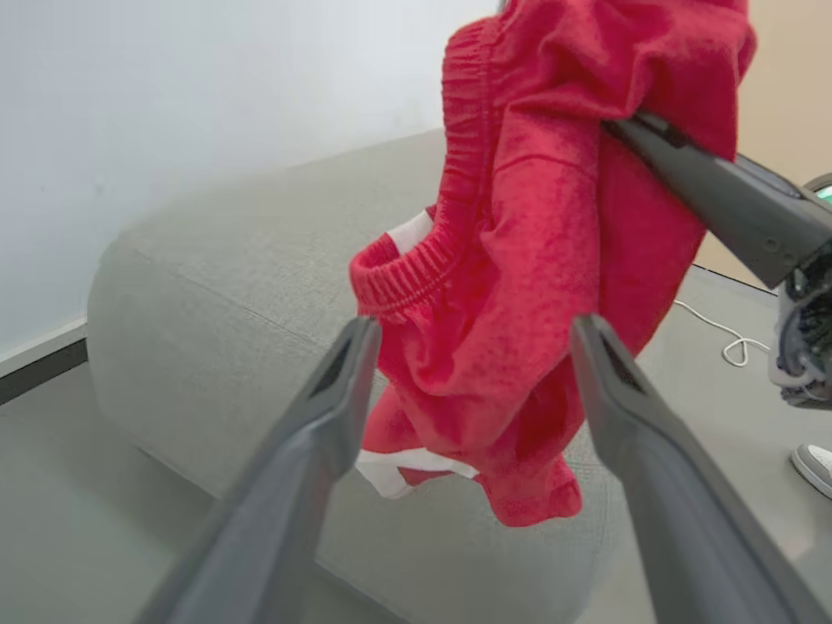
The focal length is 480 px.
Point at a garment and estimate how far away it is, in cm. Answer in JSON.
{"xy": [562, 237], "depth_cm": 15.1}
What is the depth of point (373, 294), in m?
0.162
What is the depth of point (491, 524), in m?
0.357
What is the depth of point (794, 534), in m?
0.820
